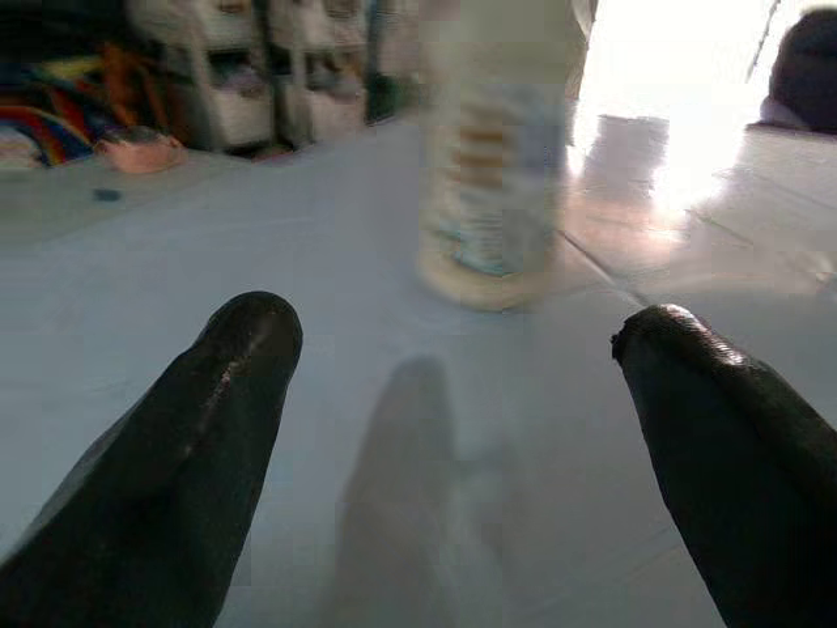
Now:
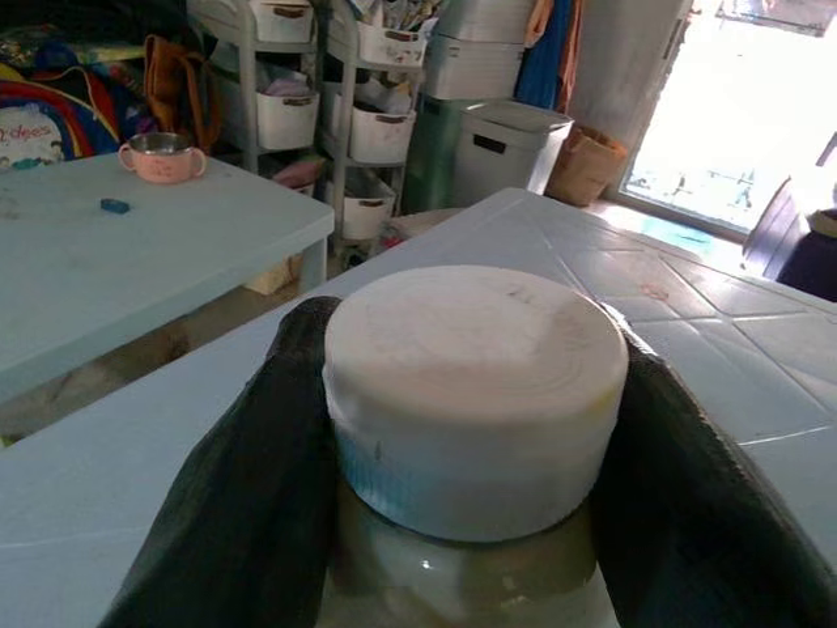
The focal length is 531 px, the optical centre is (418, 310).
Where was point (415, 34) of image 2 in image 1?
[353, 11]
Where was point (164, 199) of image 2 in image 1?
[150, 184]
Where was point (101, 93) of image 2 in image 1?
[66, 105]
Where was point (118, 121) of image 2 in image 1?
[87, 128]
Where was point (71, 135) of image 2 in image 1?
[46, 146]
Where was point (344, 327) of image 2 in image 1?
moved
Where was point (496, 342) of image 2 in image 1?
moved
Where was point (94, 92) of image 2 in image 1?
[59, 105]
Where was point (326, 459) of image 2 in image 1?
on the gripper
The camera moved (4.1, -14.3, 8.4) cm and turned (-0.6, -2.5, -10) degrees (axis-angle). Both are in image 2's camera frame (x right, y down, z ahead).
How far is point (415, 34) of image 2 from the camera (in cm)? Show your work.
Same point in image 1: (353, 11)
Lens distortion: small
With the camera's turn undone = (353, 11) rotated by (0.6, 2.5, 10) degrees = (429, 0)
Disparity in y = 0 - 34 = -34 px
Pixels from centre = 0 - 310 = -310 px
Depth = (focal length × move down - pixels from centre × move ahead) / disparity = (531 × (-14.3) - (-310) × 8.4) / (-34) = (-7593.3 - (-2604)) / (-34) = -4989.3 / (-34) = 146.7 cm
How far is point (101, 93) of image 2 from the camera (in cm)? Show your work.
Same point in image 1: (66, 105)
Lens distortion: small
With the camera's turn undone = (66, 105) rotated by (0.6, 2.5, 10) degrees = (137, 49)
Disparity in y = 49 - 93 = -44 px
Pixels from centre = 49 - 310 = -261 px
Depth = (focal length × move down - pixels from centre × move ahead) / disparity = (531 × (-14.3) - (-261) × 8.4) / (-44) = (-7593.3 - (-2192.4)) / (-44) = -5400.9 / (-44) = 122.7 cm
